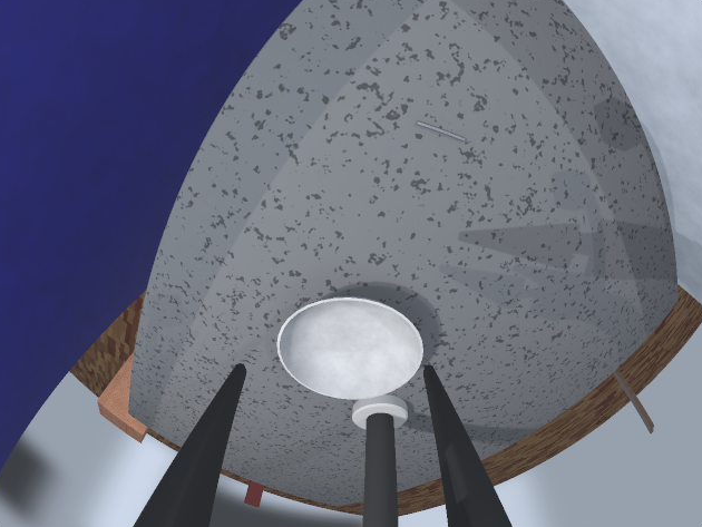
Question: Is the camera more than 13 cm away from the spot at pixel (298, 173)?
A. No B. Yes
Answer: B.

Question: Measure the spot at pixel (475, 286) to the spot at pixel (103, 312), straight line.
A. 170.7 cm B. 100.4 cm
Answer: B.

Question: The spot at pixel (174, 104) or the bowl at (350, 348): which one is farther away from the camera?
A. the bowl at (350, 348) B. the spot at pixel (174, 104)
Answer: B.

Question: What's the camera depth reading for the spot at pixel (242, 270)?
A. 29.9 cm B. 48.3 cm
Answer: A.

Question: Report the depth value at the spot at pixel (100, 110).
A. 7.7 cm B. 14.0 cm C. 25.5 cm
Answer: C.

